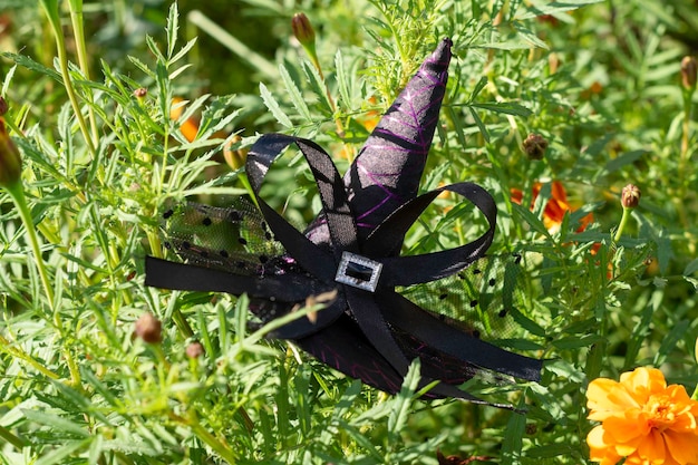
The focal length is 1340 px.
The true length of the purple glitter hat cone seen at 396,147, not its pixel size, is 4.1 inches.
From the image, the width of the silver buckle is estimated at 0.7 inches.
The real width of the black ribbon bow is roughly 5.5 inches.
